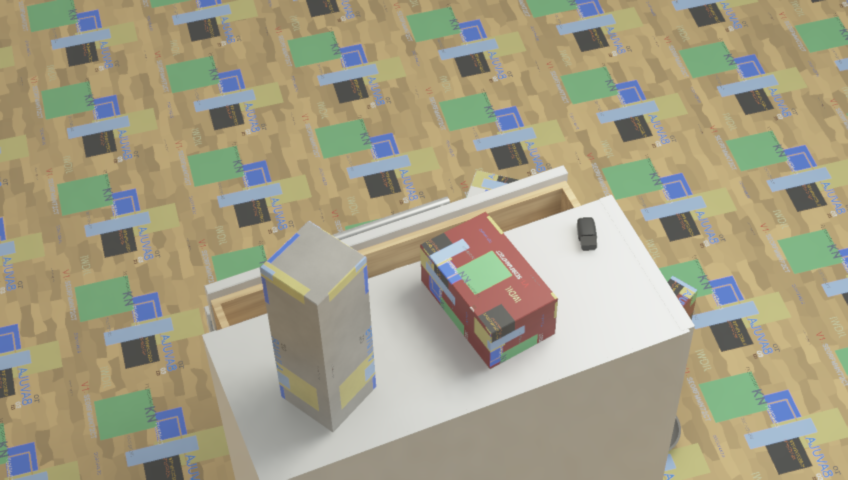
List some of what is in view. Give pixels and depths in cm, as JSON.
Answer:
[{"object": "box", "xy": [488, 289], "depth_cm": 155.9}]

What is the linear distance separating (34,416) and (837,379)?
107.3 cm

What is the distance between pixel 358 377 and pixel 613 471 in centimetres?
40.1

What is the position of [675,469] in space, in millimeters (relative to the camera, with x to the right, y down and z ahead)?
(324, 296, 2037)

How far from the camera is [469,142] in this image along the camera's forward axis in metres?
2.384

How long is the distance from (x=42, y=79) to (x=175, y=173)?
0.301 meters

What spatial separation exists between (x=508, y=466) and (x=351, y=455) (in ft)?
0.717

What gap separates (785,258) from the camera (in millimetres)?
2240

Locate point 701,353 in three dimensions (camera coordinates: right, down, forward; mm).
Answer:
(377, 154, 2145)

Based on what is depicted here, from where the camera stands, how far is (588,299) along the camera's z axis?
64.08 inches

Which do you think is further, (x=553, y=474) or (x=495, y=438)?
(x=553, y=474)

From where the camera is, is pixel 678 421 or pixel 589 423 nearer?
pixel 589 423

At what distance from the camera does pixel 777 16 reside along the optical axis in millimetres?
2535

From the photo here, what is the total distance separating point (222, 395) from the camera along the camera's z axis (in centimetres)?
161.1

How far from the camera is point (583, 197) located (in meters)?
2.314

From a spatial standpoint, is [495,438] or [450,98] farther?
[450,98]

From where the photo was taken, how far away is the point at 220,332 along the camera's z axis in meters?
1.611

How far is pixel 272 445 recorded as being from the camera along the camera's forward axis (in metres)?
1.529
